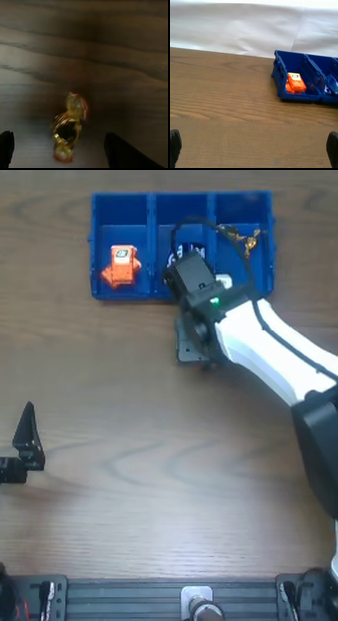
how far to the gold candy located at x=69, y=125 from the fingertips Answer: about 3.3 centimeters
